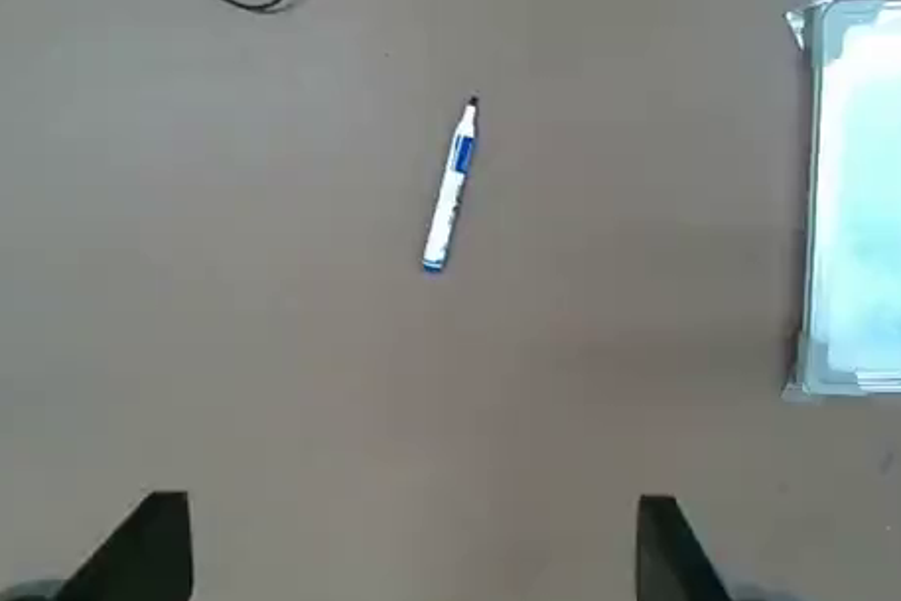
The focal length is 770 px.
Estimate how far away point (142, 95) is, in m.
0.595
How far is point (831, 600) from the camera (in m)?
0.623
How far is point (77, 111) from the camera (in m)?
0.599
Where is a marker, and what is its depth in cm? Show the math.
Location: (466, 131)
Opposite edges: (431, 271), (474, 97)
Apparent size = √((474 − 431)² + (271 − 97)²) = 179 px
Real size ≈ 13.7 cm
Depth = focal length × real size ÷ apparent size = 770 × 13.7 ÷ 179 = 58.9 cm
